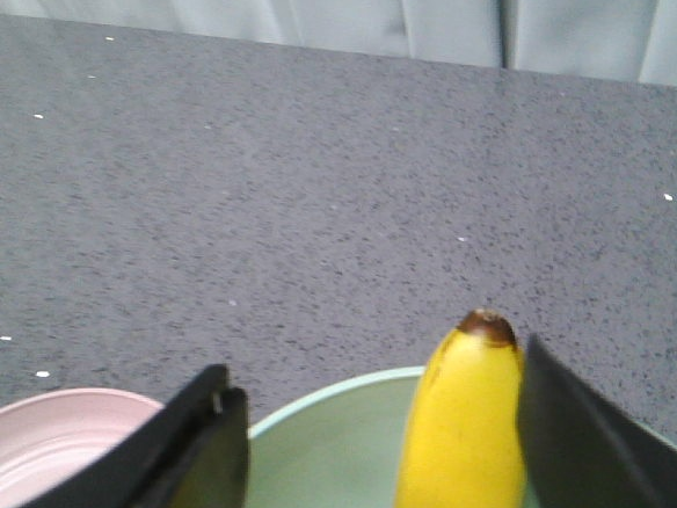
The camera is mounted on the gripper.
Prompt: Left or right: which way does the green bowl at 326,452 travel to reach the pink plate at 55,433 in this shot?
Response: left

Prompt: Sideways direction to move the gripper away from the banana at 461,467?
Response: left

Prompt: Does sliding the banana at 461,467 across to the pink plate at 55,433 bring it closer to the camera or take it farther from the camera?
Response: farther

